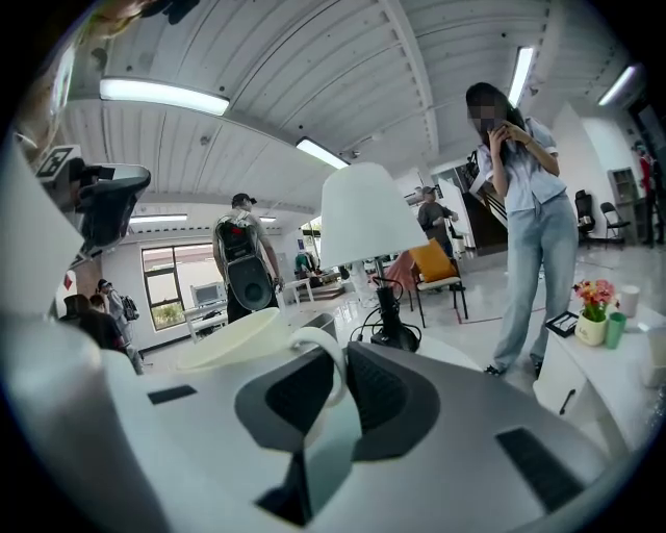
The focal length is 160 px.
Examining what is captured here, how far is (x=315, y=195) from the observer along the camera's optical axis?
407.8 centimetres

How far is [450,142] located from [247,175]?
4.302 meters

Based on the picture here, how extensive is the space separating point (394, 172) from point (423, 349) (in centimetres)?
419.2

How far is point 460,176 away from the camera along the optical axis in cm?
411.4

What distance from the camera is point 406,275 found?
2.011m

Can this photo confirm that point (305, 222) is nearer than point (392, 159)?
No

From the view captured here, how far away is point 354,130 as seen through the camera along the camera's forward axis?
2071mm

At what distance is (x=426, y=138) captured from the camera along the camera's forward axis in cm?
241.4

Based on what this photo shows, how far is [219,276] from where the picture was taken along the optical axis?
4.169 m

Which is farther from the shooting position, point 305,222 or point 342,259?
point 305,222

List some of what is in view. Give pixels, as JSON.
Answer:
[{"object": "handle", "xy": [340, 363]}]

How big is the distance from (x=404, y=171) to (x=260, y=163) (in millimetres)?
3166

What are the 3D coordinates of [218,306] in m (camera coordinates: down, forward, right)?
(0.534, 1.667, -1.545)

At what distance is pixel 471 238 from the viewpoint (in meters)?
4.209

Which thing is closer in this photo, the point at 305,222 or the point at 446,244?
the point at 446,244

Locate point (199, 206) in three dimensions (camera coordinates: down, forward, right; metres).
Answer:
(-1.235, 2.522, -2.944)

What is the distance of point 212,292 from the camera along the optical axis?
1722mm

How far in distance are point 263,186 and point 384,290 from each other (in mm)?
3643
